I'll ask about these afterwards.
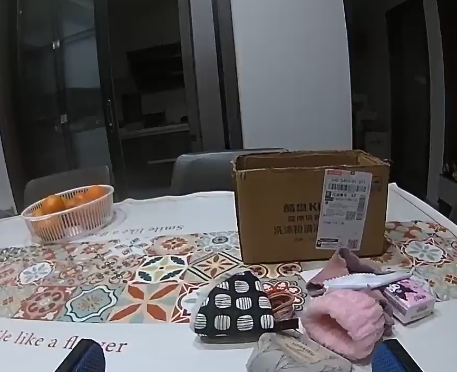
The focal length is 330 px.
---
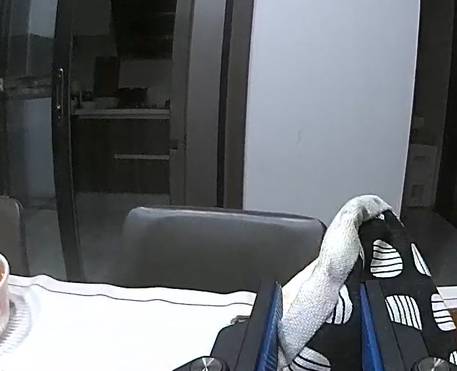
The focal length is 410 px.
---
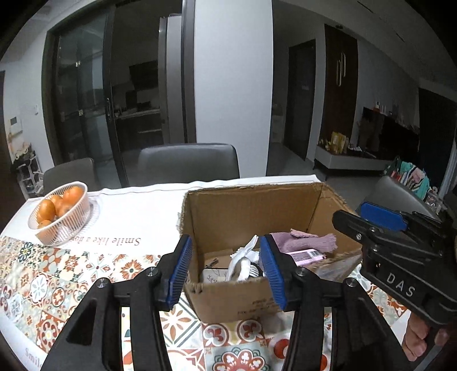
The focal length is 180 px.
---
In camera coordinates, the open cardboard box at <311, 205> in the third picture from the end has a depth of forty-six centimetres.
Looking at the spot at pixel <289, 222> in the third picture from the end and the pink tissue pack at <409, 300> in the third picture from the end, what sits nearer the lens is the pink tissue pack at <409, 300> in the third picture from the end.
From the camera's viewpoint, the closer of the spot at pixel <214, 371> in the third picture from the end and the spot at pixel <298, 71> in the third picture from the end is the spot at pixel <214, 371> in the third picture from the end.
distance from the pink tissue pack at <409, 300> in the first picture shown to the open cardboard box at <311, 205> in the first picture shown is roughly twenty centimetres
